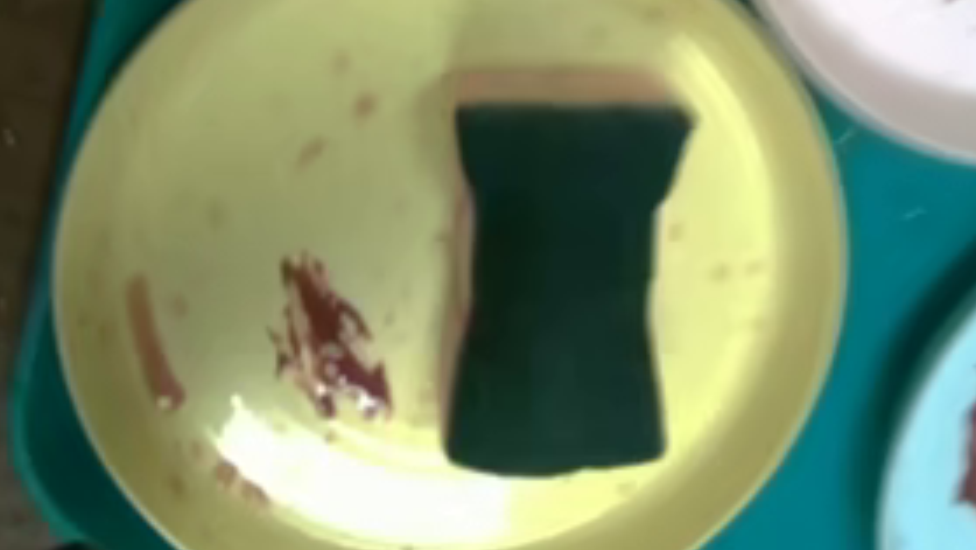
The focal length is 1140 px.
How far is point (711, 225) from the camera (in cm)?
29.5
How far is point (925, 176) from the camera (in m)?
0.30
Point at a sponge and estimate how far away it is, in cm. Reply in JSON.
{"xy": [571, 131], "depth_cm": 25.2}
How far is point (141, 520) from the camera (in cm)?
28.8
